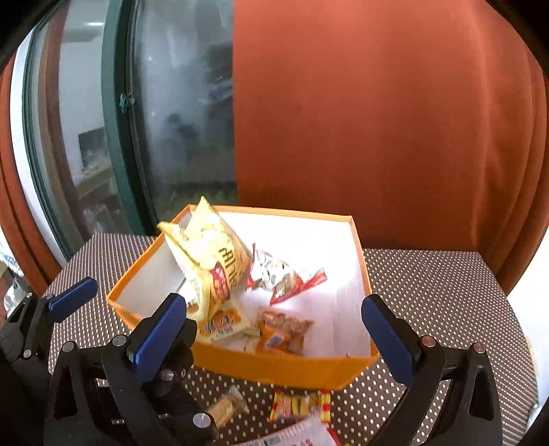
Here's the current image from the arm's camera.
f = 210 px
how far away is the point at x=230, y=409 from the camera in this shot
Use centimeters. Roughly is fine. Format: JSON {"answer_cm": 18}
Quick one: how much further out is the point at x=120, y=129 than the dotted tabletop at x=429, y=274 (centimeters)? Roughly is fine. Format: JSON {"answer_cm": 7}
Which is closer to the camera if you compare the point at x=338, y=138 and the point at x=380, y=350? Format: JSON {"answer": "point at x=380, y=350"}
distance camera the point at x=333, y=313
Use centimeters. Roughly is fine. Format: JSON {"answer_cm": 31}
